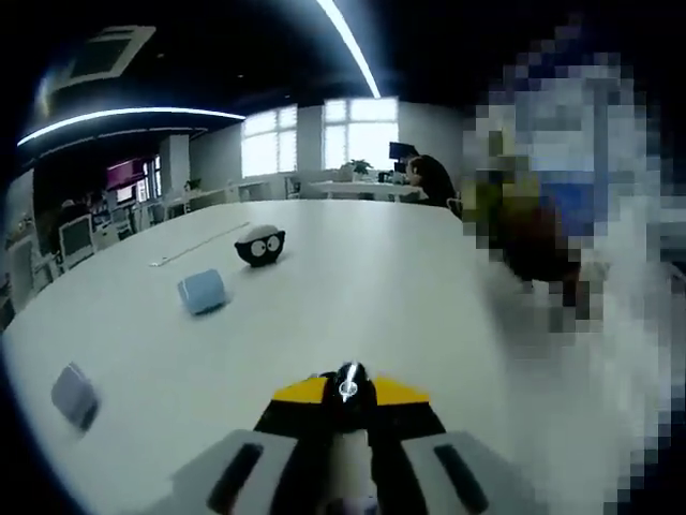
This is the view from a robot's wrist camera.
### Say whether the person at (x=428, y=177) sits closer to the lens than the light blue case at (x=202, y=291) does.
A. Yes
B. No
B. No

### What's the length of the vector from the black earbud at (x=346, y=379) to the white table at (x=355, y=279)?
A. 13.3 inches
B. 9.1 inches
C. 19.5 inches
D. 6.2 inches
D. 6.2 inches

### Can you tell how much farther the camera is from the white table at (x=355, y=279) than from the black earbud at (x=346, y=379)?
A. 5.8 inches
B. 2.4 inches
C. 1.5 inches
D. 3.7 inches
A. 5.8 inches

